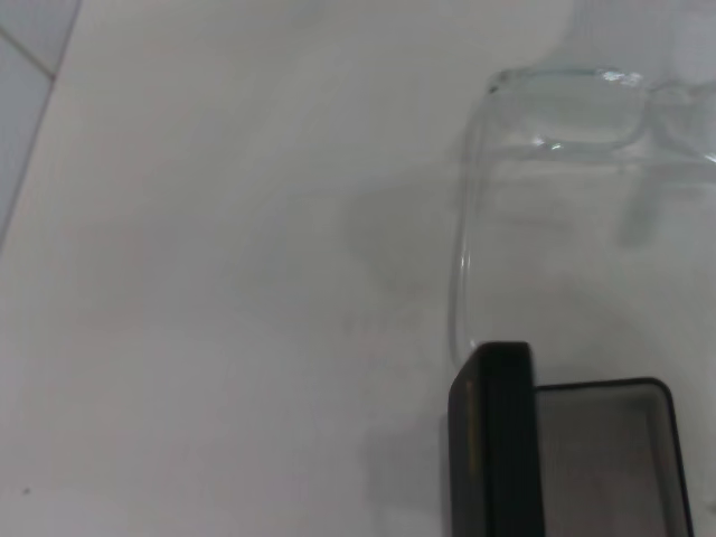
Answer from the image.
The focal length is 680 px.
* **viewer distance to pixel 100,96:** 46.3 centimetres.
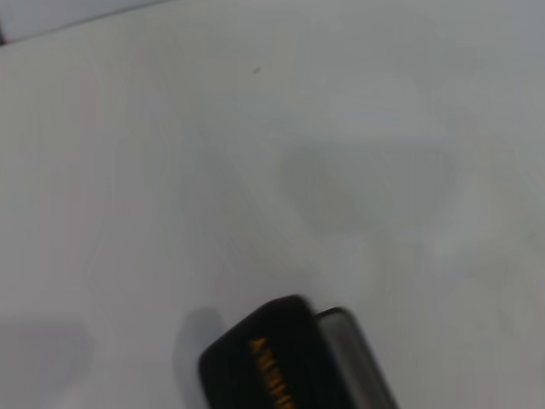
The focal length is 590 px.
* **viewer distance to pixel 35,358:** 45.7 centimetres.
